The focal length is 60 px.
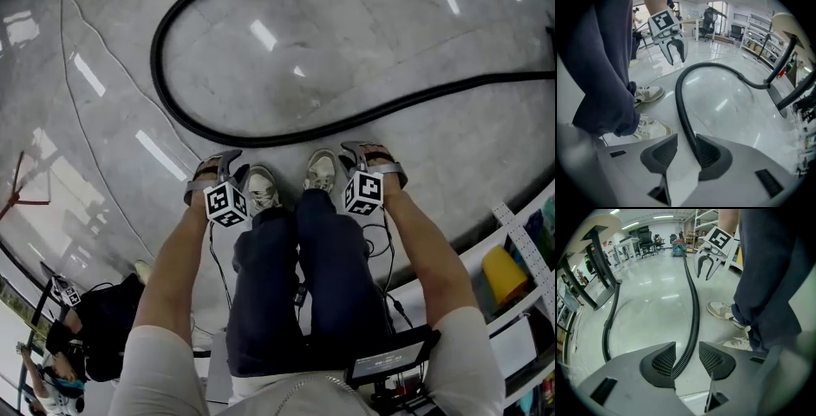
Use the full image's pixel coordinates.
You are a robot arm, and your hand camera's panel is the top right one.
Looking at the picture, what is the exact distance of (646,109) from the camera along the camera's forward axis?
0.31m

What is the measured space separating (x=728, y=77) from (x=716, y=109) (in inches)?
12.28

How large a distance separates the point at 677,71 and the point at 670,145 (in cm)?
51.0

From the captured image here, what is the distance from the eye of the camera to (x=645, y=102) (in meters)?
0.33

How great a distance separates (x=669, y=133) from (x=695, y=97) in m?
0.22

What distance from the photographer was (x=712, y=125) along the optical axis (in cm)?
25.2

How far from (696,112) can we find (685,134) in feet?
0.37

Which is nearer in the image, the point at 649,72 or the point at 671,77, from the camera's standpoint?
the point at 671,77

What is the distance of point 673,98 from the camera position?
0.33 metres

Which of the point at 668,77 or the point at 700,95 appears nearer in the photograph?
the point at 700,95

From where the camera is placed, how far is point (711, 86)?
0.36 metres

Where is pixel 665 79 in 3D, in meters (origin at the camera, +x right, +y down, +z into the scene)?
(-0.148, -0.191, 0.417)

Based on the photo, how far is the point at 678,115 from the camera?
26.7 centimetres

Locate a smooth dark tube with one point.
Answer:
(751,83)

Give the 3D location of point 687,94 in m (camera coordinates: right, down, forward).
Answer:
(0.011, -0.060, 0.338)

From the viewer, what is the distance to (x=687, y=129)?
230mm

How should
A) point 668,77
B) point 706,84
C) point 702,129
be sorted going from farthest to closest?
point 668,77 → point 706,84 → point 702,129

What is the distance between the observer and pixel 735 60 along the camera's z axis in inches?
23.82
